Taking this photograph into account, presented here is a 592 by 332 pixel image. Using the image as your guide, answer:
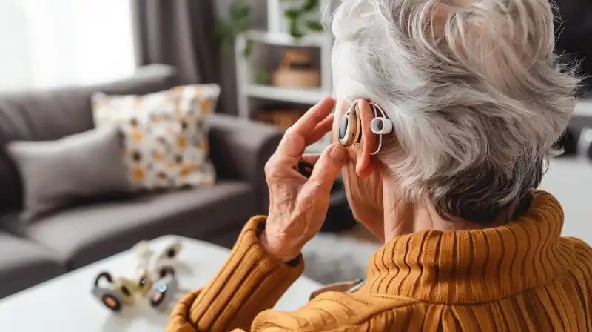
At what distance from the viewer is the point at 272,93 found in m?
3.50

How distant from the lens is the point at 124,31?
324 cm

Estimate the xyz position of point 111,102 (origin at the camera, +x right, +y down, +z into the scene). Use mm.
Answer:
(-801, -275, 2518)

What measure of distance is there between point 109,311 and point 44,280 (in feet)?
2.16

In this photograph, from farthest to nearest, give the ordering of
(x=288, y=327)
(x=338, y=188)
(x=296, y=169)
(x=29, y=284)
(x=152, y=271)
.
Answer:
(x=338, y=188)
(x=29, y=284)
(x=152, y=271)
(x=296, y=169)
(x=288, y=327)

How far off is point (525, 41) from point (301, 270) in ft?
1.81

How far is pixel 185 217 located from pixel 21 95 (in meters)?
0.92

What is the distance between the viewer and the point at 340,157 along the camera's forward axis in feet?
2.75

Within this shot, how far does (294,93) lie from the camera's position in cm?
340

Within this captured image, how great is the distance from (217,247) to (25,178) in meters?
0.95

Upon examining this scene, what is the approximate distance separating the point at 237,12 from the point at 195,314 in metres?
2.78

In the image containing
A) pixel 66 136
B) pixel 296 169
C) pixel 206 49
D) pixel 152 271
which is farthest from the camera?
pixel 206 49

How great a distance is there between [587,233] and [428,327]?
5.01 ft

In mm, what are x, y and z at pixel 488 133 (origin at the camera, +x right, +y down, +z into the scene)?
(223, -37, 672)

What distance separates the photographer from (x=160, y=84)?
2.83m

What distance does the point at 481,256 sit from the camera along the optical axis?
2.17 feet

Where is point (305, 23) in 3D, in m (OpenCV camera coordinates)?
(0.05, -0.81, 3.30)

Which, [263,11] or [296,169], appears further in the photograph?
[263,11]

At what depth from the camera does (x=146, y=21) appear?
10.9 feet

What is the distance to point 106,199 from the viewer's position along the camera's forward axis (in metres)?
2.31

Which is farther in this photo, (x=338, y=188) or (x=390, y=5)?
(x=338, y=188)

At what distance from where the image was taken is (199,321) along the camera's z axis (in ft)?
3.23
